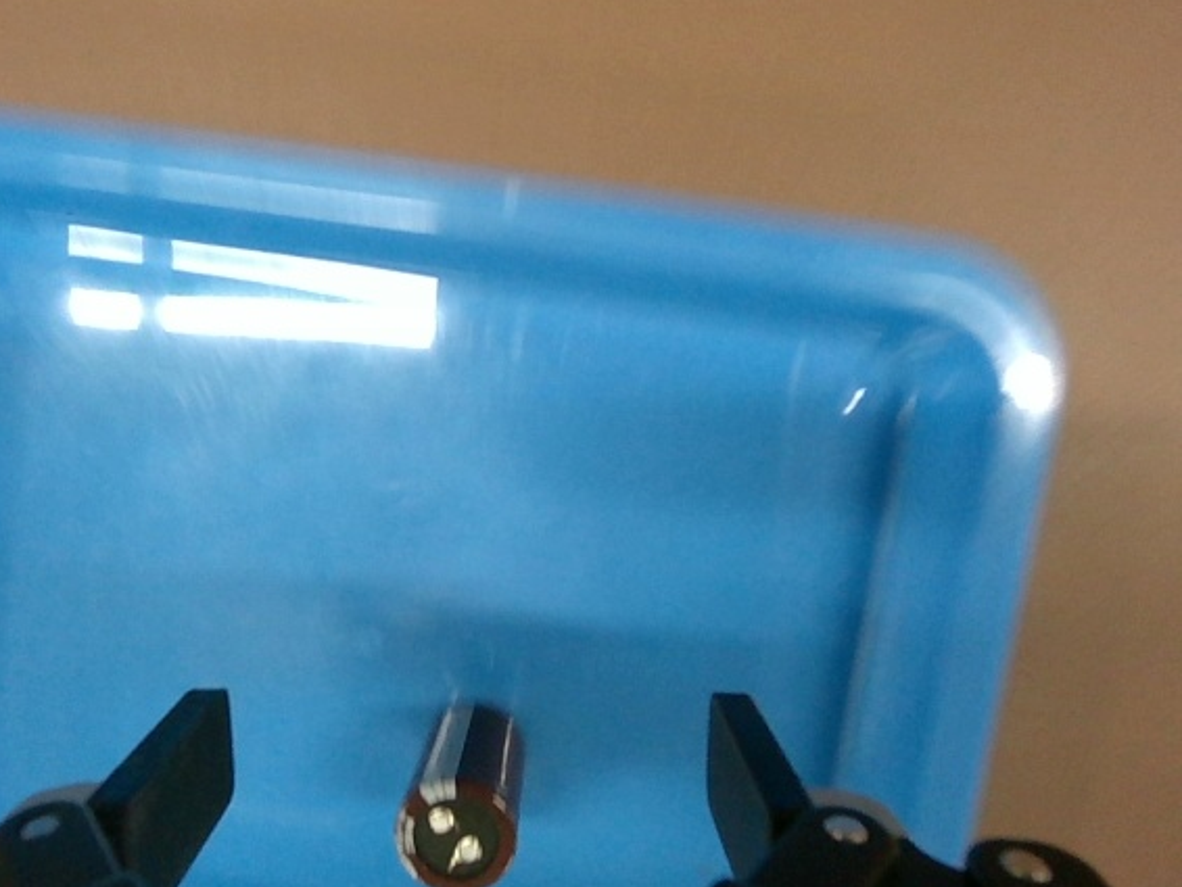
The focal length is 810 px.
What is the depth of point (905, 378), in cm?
22.8
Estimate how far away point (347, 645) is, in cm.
24.4
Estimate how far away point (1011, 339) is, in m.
0.199
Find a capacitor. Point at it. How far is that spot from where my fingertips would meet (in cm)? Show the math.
Where the fingertips would meet: at (469, 738), depth ≈ 16.4 cm
Capacitor: at (462, 802), depth ≈ 19.5 cm
Ahead = object depth − fingertip depth = 19.5 − 16.4 = 3.1 cm
Right of the fingertips ≈ -0.4 cm
Down from the fingertips ≈ 2.7 cm
Total distance = √(ahead² + right² + down²) = √(3.1² + (-0.4)² + 2.7²) = 4.1 cm
